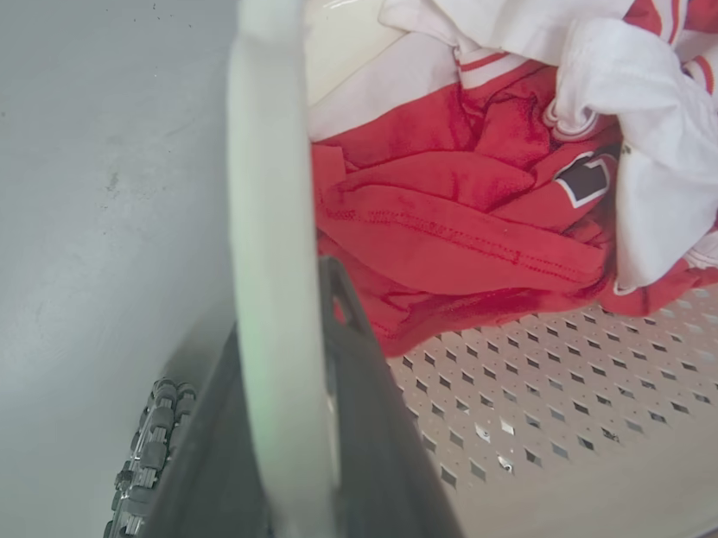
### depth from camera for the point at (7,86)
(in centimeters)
35.2 cm.

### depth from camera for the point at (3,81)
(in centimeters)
35.0 cm.

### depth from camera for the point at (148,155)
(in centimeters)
38.8 cm.

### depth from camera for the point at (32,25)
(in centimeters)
34.4 cm.

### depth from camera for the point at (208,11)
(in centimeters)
37.7 cm.

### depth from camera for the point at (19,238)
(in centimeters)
38.3 cm.

